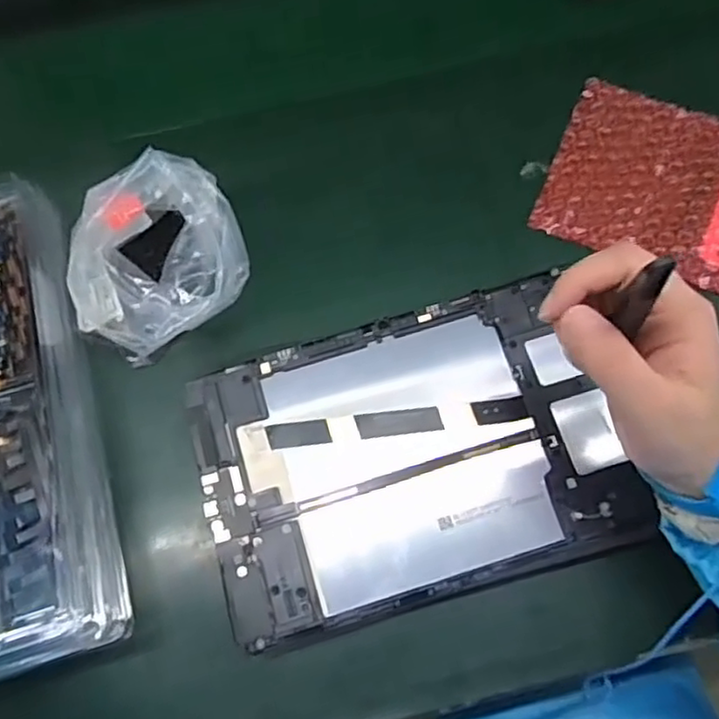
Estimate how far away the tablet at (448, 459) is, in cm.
36.7
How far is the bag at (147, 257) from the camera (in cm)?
40.2
